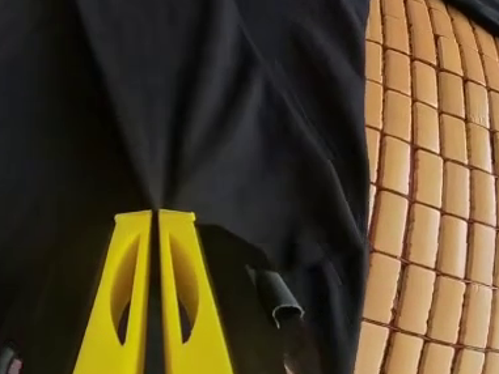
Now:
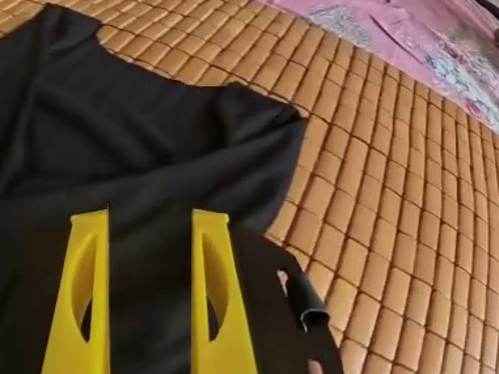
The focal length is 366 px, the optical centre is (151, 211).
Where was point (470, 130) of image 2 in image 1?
out of view
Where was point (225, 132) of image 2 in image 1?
out of view
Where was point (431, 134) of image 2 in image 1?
out of view
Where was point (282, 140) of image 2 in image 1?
out of view
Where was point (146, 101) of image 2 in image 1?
out of view
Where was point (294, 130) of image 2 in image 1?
out of view
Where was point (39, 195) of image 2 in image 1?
out of view
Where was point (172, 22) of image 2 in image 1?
out of view
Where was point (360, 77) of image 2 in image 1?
out of view
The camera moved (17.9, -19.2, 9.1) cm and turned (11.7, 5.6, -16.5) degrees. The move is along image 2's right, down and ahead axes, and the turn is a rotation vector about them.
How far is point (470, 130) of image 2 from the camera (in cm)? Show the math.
Same point in image 1: out of view, so can't triangulate
Depth ≈ 39.3 cm
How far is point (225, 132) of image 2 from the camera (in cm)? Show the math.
Same point in image 1: out of view, so can't triangulate
Depth ≈ 32.2 cm
